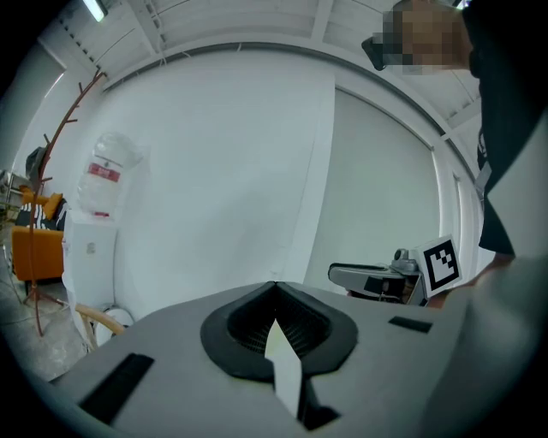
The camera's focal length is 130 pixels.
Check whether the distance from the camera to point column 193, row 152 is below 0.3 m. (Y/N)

N

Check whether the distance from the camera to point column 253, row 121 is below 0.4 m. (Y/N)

N

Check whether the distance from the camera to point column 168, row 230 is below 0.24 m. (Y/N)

N

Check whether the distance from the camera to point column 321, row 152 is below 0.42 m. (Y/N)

N

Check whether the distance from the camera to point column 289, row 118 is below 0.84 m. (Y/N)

Y

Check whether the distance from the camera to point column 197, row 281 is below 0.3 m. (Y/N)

N

